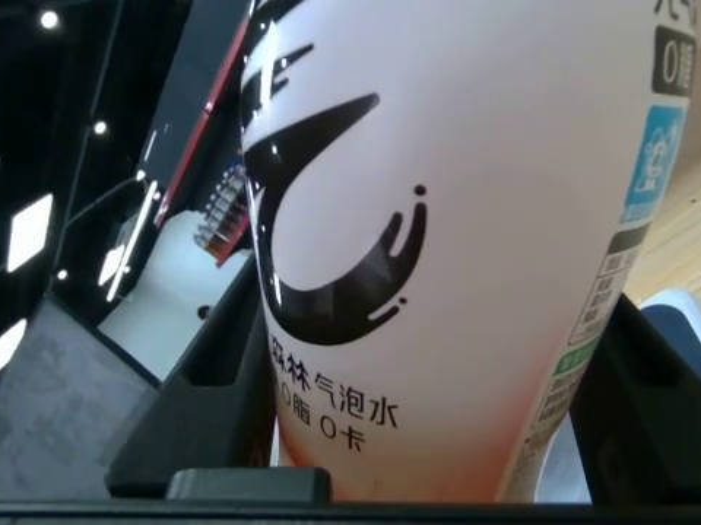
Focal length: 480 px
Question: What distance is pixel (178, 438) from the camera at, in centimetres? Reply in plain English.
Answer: The depth of pixel (178, 438) is 7.1 cm.

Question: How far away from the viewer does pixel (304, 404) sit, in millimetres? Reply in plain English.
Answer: The z-distance from the camera to pixel (304, 404) is 79 mm.

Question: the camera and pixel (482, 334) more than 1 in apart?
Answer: Yes.

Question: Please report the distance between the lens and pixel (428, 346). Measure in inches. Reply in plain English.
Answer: In camera coordinates, pixel (428, 346) has a depth of 2.6 in.

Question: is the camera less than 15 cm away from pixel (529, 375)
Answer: Yes.

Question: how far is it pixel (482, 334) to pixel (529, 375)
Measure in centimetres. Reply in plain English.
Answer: A straight line from pixel (482, 334) to pixel (529, 375) would be 1.2 cm long.

